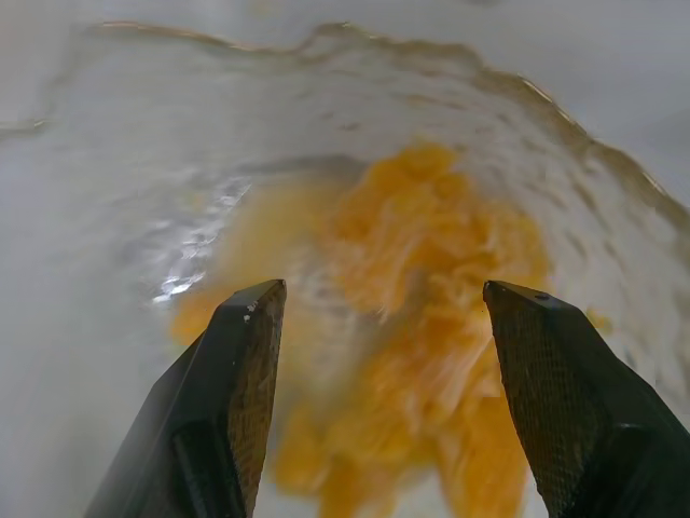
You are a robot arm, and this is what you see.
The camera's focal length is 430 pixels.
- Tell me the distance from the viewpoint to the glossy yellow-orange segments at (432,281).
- Its depth is about 13cm.
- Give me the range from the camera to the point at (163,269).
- Somewhere near 16cm.
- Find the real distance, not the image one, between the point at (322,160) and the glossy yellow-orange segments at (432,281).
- Somewhere around 6cm.
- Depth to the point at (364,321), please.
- Roughly 14cm.
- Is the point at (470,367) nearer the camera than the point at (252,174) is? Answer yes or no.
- yes
